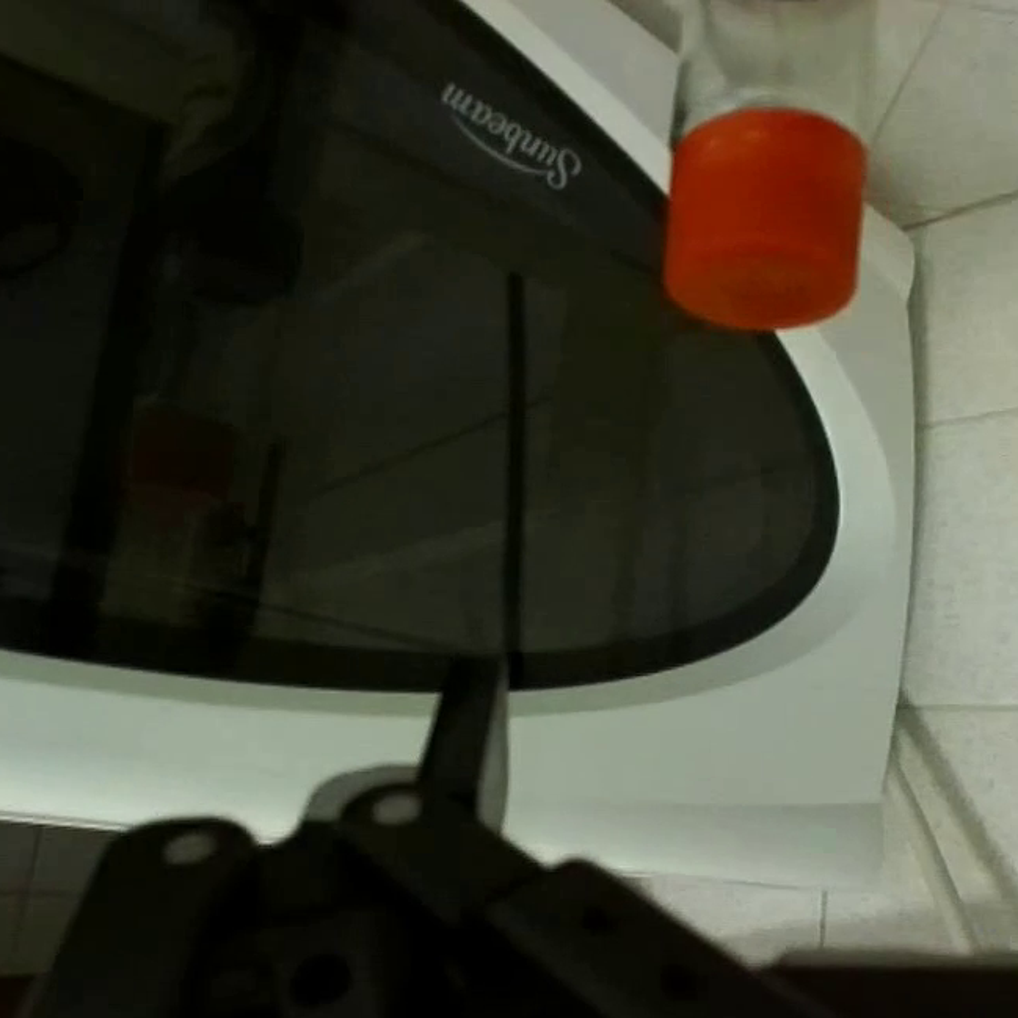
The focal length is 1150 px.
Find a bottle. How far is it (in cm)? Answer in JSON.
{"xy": [777, 52], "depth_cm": 17.4}
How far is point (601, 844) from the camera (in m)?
0.283
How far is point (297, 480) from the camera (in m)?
0.253
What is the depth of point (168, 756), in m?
0.212
